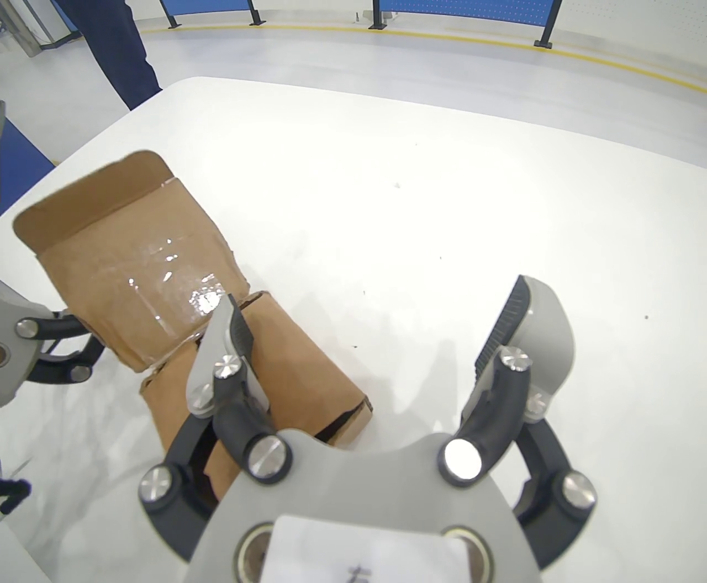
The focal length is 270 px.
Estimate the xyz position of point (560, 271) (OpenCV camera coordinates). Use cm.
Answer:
(17.4, -0.7, 22.9)

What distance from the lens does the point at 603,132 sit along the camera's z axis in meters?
1.385

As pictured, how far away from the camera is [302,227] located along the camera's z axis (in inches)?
10.79

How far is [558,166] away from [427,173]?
0.491 feet

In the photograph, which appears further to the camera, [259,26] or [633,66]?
[259,26]

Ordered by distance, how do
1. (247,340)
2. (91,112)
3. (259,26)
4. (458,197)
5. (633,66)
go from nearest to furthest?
(247,340), (458,197), (633,66), (91,112), (259,26)

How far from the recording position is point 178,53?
252.0 cm

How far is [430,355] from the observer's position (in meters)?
0.199

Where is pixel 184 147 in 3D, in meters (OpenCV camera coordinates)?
(-0.254, -0.191, 0.372)

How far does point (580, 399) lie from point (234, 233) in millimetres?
325

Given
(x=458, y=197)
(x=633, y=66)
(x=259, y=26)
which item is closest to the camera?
(x=458, y=197)

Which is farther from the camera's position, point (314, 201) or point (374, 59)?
point (374, 59)

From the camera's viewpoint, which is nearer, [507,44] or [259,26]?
[507,44]

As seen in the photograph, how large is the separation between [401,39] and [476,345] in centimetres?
296.0

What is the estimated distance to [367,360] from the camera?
19.9 cm

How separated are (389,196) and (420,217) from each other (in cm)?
4.4

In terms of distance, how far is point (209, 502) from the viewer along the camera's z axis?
0.214 ft

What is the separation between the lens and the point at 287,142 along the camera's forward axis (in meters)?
0.359

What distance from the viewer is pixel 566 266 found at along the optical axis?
0.760 ft

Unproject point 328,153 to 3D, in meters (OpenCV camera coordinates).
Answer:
(-0.039, -0.161, 0.339)

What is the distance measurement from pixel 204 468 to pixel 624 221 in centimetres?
37.2

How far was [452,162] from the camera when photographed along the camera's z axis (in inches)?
12.40

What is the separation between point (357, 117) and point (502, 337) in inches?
15.39
